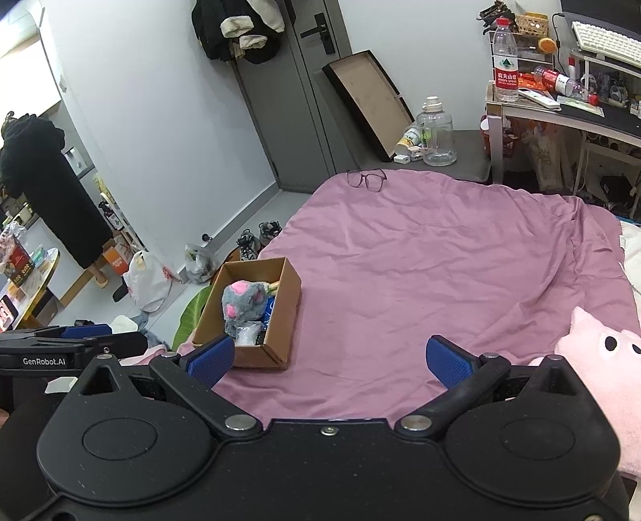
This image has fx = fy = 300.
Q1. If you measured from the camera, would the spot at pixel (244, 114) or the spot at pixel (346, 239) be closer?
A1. The spot at pixel (346, 239)

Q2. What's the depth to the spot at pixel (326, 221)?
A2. 77.4cm

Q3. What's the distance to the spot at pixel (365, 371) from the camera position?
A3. 45.1cm

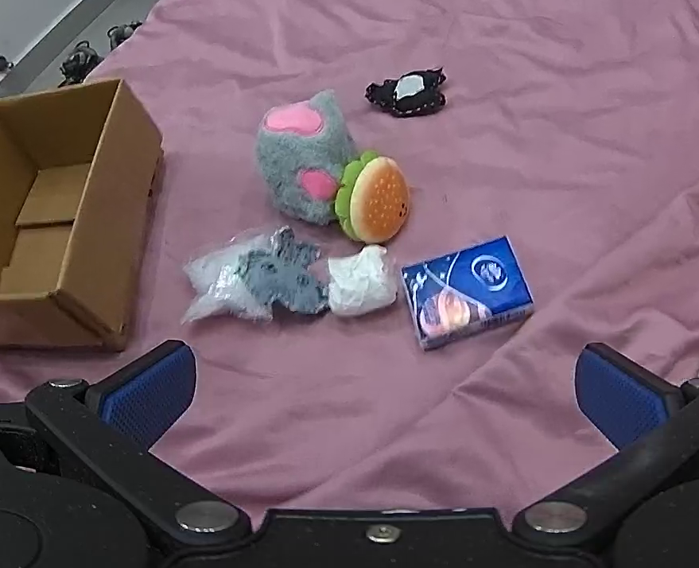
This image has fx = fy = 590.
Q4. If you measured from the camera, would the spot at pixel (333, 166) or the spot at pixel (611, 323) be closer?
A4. The spot at pixel (611, 323)

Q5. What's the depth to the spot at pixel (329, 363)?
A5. 37.7cm

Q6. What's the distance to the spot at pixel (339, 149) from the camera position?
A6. 39.5cm

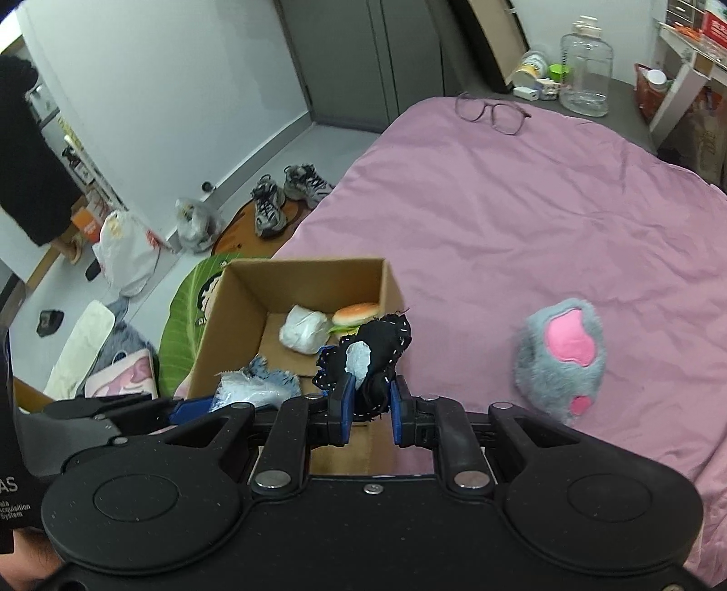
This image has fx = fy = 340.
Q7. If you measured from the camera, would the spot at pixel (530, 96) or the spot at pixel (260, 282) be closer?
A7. The spot at pixel (260, 282)

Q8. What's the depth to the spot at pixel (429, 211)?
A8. 40.9cm

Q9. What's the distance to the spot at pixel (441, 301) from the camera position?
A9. 34.1cm

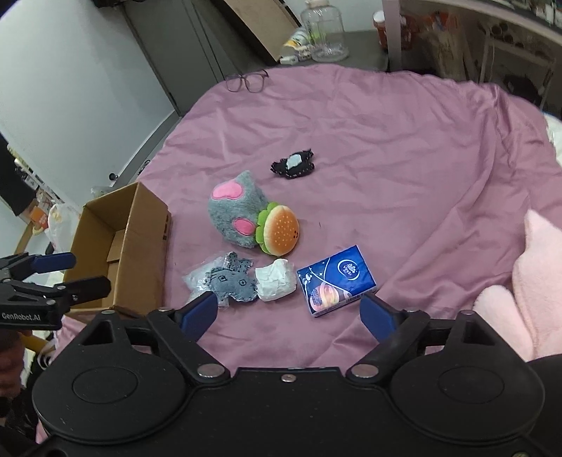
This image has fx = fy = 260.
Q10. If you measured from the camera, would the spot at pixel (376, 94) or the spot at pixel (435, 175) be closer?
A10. The spot at pixel (435, 175)

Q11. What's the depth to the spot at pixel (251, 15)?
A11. 64.3cm

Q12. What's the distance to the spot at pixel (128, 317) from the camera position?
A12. 26.9cm

